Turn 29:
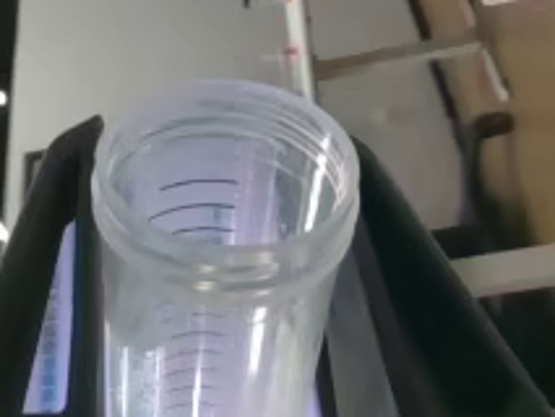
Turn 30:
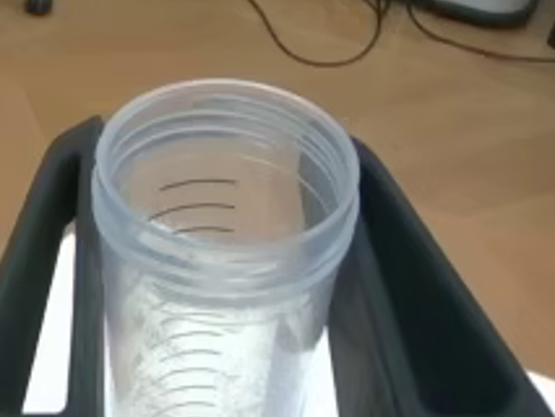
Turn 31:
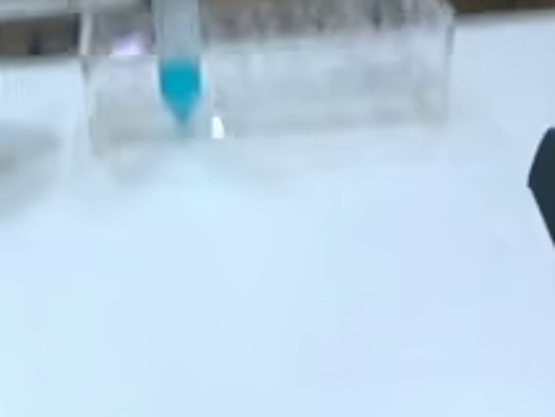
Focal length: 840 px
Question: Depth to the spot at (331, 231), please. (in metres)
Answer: 0.47 m.

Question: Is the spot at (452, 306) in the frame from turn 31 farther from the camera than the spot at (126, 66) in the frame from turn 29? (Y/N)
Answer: N.

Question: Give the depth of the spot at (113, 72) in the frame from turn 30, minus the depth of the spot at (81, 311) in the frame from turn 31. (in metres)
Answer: 1.12 m.

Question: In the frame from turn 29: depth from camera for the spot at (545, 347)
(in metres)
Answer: 3.00 m.

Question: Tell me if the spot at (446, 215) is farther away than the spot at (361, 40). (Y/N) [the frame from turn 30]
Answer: N.

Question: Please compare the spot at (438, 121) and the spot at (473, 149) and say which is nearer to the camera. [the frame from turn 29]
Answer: The spot at (473, 149).

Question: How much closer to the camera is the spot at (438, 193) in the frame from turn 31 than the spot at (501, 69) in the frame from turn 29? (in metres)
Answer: 2.71 m.

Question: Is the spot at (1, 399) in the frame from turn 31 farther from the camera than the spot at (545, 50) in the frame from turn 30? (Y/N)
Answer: N.

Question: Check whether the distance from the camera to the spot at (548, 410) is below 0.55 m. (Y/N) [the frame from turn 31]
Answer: Y.

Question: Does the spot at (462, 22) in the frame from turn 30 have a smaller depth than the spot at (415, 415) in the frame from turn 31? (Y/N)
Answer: N.

